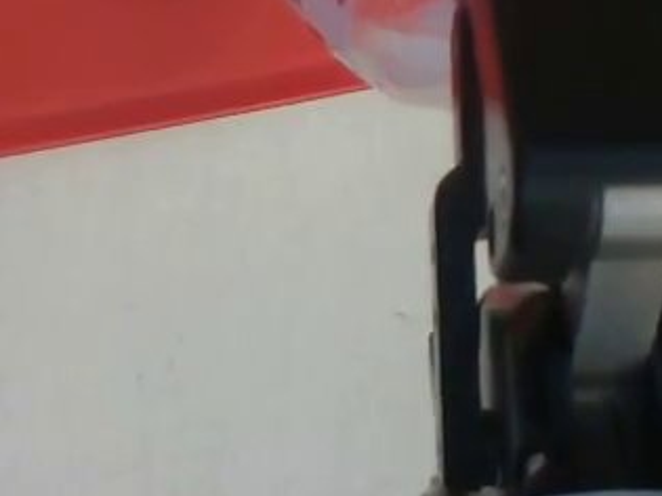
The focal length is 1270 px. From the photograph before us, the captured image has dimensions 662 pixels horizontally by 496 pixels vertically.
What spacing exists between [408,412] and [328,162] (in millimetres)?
191

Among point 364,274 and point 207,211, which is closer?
point 207,211

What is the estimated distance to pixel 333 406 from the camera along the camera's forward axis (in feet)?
2.32

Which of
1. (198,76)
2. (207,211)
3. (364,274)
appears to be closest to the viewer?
(198,76)

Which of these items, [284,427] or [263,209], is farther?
[284,427]

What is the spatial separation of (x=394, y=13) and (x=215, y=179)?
0.23m

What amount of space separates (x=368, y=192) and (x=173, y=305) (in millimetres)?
111

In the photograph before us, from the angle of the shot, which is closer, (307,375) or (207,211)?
(207,211)

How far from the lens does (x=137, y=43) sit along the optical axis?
532 mm

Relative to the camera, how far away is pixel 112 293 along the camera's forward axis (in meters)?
0.60

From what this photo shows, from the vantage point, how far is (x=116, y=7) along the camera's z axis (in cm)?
51.9

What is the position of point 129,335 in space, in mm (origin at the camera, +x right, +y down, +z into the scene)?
(-98, 42, 619)

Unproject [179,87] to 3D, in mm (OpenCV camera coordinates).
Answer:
(-64, -68, 550)

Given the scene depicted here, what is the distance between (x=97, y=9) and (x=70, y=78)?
31 millimetres

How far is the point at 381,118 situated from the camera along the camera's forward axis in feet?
2.01

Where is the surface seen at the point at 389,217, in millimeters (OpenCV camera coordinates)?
(30, -15, 647)

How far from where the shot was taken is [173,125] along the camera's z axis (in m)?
0.55

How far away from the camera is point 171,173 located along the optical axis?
57.8 cm

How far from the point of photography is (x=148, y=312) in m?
0.62

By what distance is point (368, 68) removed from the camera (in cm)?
40.0

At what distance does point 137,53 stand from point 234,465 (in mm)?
262

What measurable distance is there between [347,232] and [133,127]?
14.4 centimetres

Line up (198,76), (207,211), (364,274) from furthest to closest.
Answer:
(364,274), (207,211), (198,76)
